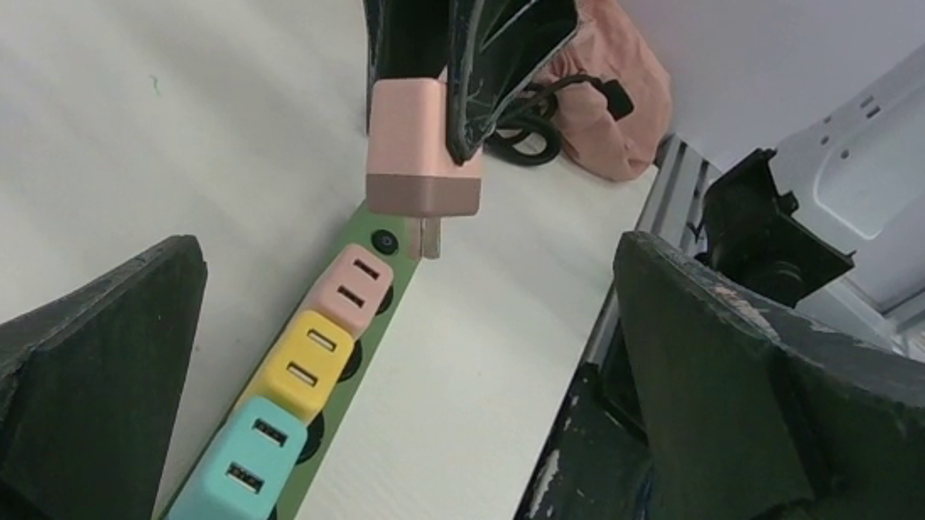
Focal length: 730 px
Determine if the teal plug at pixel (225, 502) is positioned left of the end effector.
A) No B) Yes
B) Yes
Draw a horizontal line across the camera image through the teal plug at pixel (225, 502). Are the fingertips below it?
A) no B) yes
A) no
